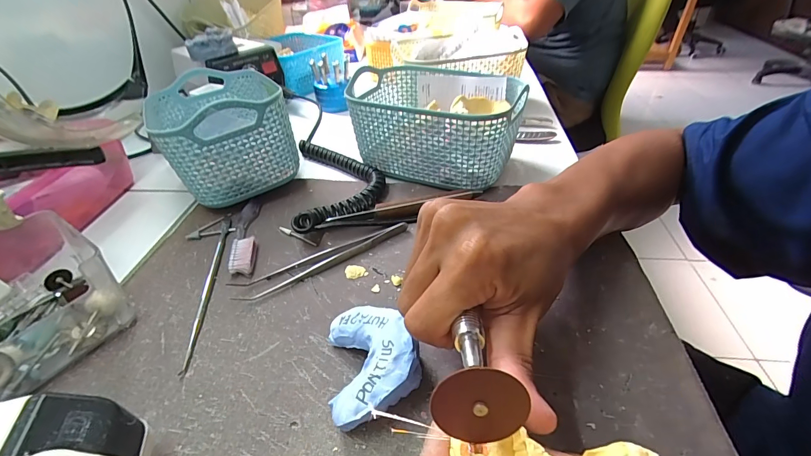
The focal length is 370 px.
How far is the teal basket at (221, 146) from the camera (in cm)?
38.9
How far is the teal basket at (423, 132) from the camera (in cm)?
39.3
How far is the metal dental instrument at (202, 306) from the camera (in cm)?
28.9
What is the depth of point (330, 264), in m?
0.297
